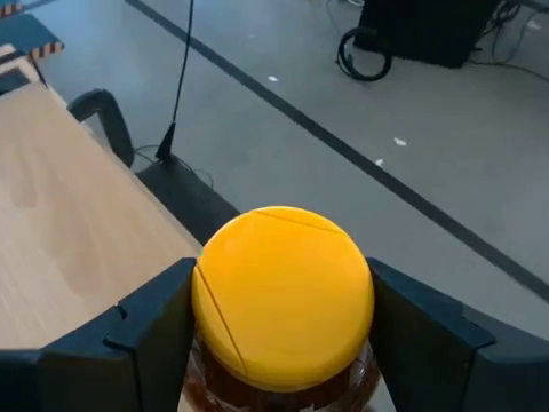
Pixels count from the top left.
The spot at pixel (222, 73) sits 1.92 m from the camera.
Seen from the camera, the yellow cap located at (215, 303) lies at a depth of 0.09 m.
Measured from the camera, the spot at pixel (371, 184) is 1.57 m away.
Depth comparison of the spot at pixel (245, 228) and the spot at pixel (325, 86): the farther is the spot at pixel (325, 86).
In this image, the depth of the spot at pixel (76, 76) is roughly 1.84 m.
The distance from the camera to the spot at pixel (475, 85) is 1.99 m.
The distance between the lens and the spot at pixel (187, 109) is 1.75 m.
